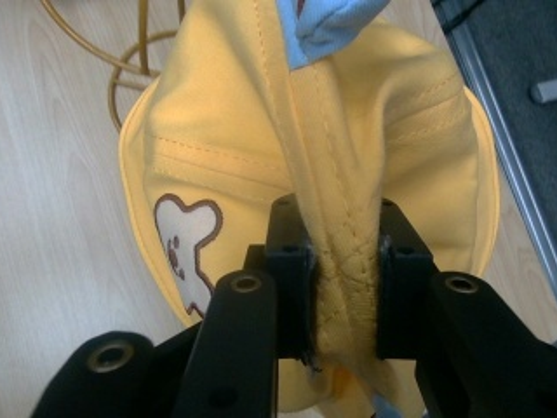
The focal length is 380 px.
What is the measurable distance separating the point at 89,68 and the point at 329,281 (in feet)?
1.371

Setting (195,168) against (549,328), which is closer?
(195,168)

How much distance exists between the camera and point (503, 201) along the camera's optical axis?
472 mm

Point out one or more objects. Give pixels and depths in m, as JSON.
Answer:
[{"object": "yellow hat", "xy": [343, 175], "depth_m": 0.081}]

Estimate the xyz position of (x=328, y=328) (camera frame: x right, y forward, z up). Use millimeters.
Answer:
(11, 87, -27)

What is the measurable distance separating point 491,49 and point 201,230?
4.886 ft

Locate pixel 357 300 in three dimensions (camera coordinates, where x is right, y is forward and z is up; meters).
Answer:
(0.018, 0.084, -0.021)

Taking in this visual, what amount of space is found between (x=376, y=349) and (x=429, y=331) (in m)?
0.015

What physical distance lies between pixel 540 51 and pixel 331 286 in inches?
65.05

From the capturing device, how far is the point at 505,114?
1.237m

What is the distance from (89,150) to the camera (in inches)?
15.31

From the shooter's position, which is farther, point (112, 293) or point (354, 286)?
point (112, 293)

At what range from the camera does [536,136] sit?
124.6cm

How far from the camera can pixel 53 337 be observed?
0.354 metres

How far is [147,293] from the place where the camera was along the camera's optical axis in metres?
0.376

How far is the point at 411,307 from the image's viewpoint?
0.079 m

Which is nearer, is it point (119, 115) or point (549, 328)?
point (119, 115)

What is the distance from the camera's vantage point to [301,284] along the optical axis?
79 millimetres
